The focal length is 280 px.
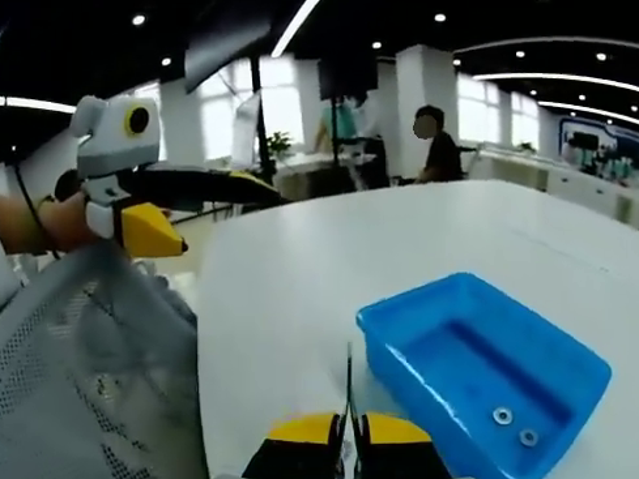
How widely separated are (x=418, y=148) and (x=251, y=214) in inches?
142.34

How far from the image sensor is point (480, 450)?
85 millimetres

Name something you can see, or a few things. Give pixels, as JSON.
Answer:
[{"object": "tweezers", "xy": [349, 394]}]

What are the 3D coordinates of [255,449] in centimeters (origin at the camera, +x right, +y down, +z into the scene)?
(-4.9, 14.0, 14.5)

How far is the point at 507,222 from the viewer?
502mm

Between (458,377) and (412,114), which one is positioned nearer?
(458,377)

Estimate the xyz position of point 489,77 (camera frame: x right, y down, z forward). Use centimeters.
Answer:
(317.0, -339.5, 402.1)

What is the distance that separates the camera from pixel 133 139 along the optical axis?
0.609 ft

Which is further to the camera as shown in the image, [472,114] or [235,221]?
[472,114]

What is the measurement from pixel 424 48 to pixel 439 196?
3.62 metres

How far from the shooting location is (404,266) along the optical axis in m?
0.37

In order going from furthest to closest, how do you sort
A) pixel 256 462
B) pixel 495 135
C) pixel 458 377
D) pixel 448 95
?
pixel 495 135 → pixel 448 95 → pixel 458 377 → pixel 256 462

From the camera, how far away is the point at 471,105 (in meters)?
4.25

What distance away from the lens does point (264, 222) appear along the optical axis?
65.1 centimetres

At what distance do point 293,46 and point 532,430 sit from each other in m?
4.74

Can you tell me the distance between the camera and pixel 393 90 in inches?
163.56

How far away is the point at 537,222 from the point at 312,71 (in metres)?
4.39

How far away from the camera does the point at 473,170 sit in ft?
6.95
